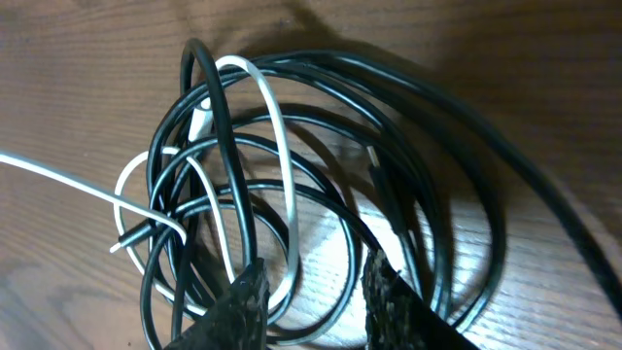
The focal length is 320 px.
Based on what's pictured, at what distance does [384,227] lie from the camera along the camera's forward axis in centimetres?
12.4

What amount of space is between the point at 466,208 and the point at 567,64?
0.169ft

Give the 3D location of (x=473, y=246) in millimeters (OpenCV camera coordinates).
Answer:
(59, 26, 111)

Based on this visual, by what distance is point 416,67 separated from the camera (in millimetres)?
107

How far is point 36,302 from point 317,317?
10.98 inches

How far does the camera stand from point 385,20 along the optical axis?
108 millimetres

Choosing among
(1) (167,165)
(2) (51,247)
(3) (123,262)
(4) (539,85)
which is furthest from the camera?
(2) (51,247)

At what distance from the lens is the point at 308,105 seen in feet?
0.416

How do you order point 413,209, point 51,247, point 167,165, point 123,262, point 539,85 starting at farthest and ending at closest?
point 51,247 → point 123,262 → point 167,165 → point 413,209 → point 539,85

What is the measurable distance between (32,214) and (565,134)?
0.332m

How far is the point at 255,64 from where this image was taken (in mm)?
121

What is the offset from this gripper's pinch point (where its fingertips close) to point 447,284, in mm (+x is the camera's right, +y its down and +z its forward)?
(51, 5, 19)

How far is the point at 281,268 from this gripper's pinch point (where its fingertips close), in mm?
58

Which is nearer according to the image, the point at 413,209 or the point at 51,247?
the point at 413,209

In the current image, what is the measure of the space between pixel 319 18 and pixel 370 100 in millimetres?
36

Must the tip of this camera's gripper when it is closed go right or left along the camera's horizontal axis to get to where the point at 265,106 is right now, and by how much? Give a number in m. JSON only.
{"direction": "left", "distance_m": 0.018}

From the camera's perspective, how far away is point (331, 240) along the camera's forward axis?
13.5cm

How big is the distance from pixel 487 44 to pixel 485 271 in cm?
7.7

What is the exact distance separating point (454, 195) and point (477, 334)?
0.054 m

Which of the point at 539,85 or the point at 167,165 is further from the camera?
the point at 167,165

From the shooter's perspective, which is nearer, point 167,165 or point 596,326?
point 596,326

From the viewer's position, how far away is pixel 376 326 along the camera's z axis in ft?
0.260

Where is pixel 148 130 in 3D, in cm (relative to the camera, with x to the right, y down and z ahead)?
(-8.6, -2.3, 16.9)

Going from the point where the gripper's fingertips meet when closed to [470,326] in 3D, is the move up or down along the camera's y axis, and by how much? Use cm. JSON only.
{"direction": "down", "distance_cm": 2.1}

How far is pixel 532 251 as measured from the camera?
0.340ft

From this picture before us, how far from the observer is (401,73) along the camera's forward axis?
4.19 inches

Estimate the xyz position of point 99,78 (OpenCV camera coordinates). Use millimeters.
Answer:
(-118, -54, 177)
